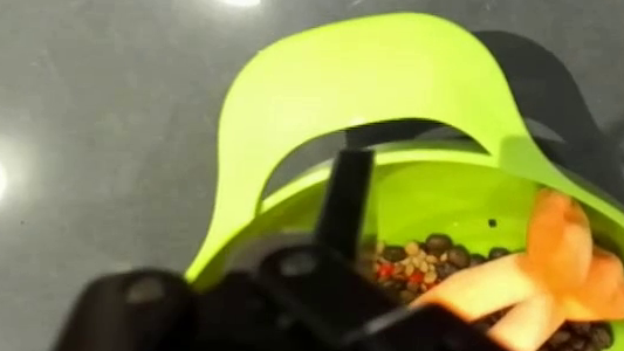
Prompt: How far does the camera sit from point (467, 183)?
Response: 311 mm

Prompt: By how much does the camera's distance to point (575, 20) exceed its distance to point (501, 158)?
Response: 68 mm

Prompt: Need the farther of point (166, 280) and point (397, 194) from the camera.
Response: point (397, 194)

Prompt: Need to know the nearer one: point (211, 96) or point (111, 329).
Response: point (111, 329)

